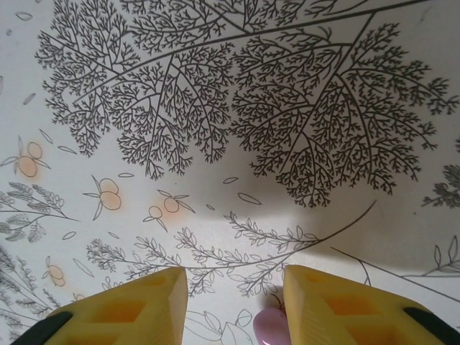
For the tool tip to get to the loose bud at pixel 267,329, move it 1.2 cm right, 2.8 cm down and 0.1 cm forward.
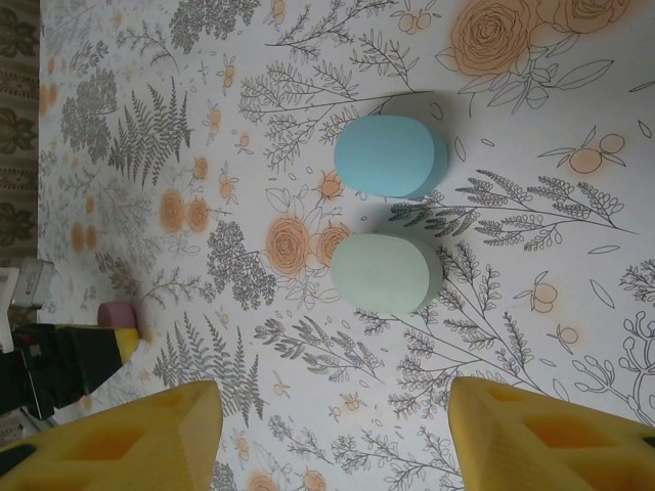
For the tool tip to get to the blue case at pixel 390,155, move it 2.9 cm right, 2.8 cm up and 12.8 cm forward.
